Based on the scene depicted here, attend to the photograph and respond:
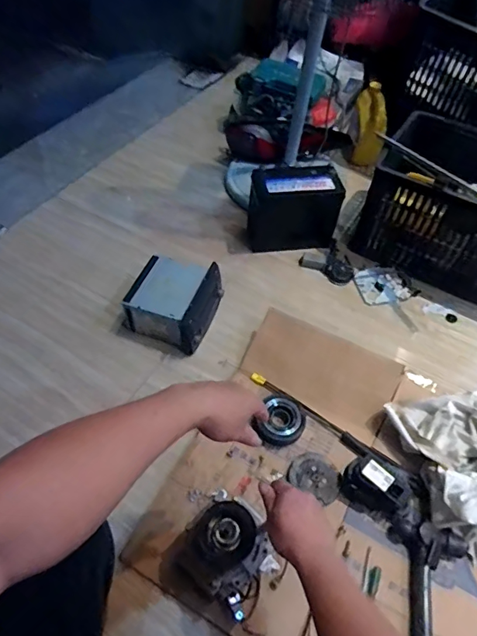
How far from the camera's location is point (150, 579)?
30.73 inches

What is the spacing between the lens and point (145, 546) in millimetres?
799

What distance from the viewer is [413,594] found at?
79.3 centimetres

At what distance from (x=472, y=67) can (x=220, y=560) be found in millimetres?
1484

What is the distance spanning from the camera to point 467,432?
3.019 ft

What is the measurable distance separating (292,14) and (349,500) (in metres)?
1.915

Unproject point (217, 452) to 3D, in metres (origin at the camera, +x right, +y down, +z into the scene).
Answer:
(-0.045, 0.274, 0.912)

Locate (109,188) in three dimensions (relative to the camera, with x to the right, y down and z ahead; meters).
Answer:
(-0.416, -0.418, 1.423)

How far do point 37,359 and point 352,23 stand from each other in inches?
71.49

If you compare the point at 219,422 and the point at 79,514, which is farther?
the point at 219,422

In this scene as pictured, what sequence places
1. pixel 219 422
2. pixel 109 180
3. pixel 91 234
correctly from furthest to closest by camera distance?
1. pixel 109 180
2. pixel 91 234
3. pixel 219 422

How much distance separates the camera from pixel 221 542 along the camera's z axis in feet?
2.195

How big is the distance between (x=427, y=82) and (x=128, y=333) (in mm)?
1236

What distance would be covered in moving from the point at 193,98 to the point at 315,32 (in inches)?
41.00

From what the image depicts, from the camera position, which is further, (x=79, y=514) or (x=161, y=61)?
(x=161, y=61)

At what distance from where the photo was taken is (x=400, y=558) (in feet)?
2.743

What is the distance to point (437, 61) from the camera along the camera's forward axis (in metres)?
1.404

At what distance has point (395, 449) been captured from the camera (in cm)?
94.4

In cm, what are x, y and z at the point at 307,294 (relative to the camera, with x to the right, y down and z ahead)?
(18.3, -6.3, 121.5)

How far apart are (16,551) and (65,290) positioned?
96.9 centimetres

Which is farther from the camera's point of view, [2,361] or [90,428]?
[2,361]

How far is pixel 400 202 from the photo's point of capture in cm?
119.5

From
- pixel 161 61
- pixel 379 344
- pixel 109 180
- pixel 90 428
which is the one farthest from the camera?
pixel 161 61
